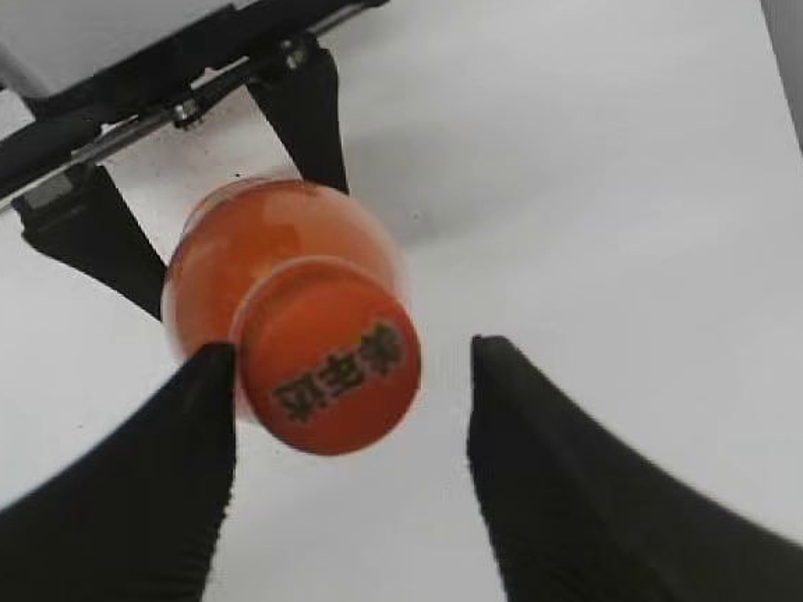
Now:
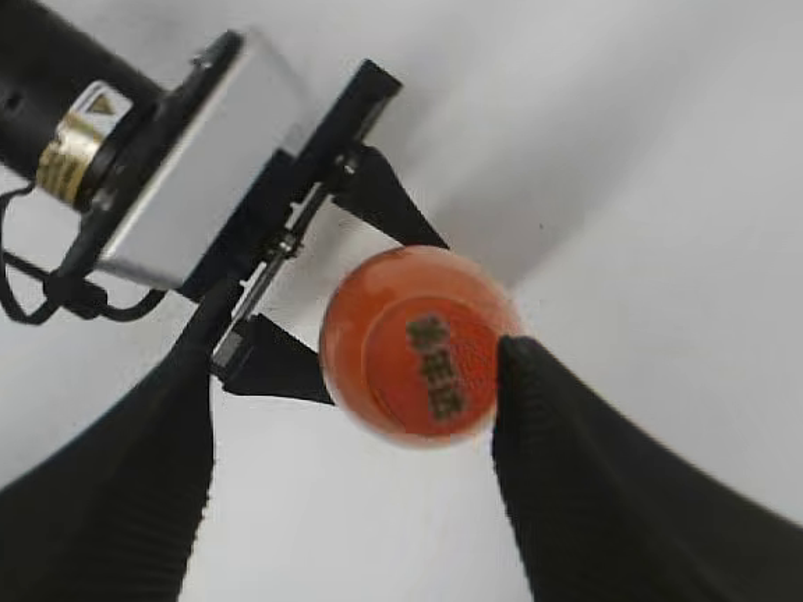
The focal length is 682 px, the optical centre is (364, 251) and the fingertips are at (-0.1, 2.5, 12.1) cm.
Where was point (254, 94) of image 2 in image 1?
out of view
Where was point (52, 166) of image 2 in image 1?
out of view
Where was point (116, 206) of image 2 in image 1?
out of view
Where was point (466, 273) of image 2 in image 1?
[382, 249]
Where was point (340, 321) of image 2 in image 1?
[217, 238]
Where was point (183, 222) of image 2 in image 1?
[82, 20]
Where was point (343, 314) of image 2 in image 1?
[223, 232]
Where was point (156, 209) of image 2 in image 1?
out of view
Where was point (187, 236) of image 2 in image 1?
[79, 38]
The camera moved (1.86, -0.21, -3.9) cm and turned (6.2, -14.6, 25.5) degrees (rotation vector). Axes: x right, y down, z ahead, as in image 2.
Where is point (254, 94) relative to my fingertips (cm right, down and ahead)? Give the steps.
Same point in image 1: out of view, so can't triangulate
Depth ≈ 18.1 cm
Right of the camera = (x - centre x) * depth / focal length = (254 - 364) * 18.1 / 682 = -2.9 cm
Down from the camera = (y - centre y) * depth / focal length = (94 - 251) * 18.1 / 682 = -4.2 cm
Offset = (right, down, depth) - fingertips = (-2.9, -4.2, 18.1) - (-0.1, 2.5, 12.1) = (-2.8, -6.7, 6.0) cm
Between the fingers? no
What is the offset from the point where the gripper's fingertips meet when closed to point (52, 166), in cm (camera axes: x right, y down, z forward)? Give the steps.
Same point in image 1: out of view, so can't triangulate
Depth ≈ 23.6 cm
Right of the camera = (x - centre x) * depth / focal length = (52 - 364) * 23.6 / 682 = -10.8 cm
Down from the camera = (y - centre y) * depth / focal length = (166 - 251) * 23.6 / 682 = -2.9 cm
Offset = (right, down, depth) - fingertips = (-10.8, -2.9, 23.6) - (-0.1, 2.5, 12.1) = (-10.7, -5.4, 11.5) cm
Between the fingers? no
